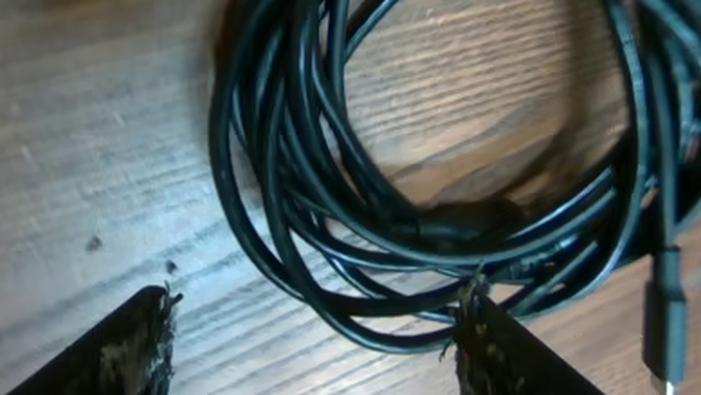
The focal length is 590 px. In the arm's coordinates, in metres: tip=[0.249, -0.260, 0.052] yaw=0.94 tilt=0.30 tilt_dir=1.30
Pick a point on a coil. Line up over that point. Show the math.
Coil: at (251, 123)
Going straight down, the gripper lands at: (261, 183)
Offset right in the picture: about -0.001 m
Offset up in the picture: about 0.014 m
Picture right, in the arm's axes = (cos(yaw), sin(yaw)) = (cos(0.94), sin(0.94)) = (0.590, 0.808)
Picture up, in the arm's axes = (-sin(yaw), cos(yaw)) = (-0.808, 0.590)
Move = offset right * picture right + offset up * picture up = -0.001 * (0.590, 0.808) + 0.014 * (-0.808, 0.590) = (-0.012, 0.007) m
New position = tip + move = (0.249, -0.260) + (-0.012, 0.007) = (0.237, -0.253) m
Distance to move = sqrt((-0.012)^2 + 0.007^2) = 0.014 m
Already lined up (within 0.02 m)? 0.014 < 0.02, so yes
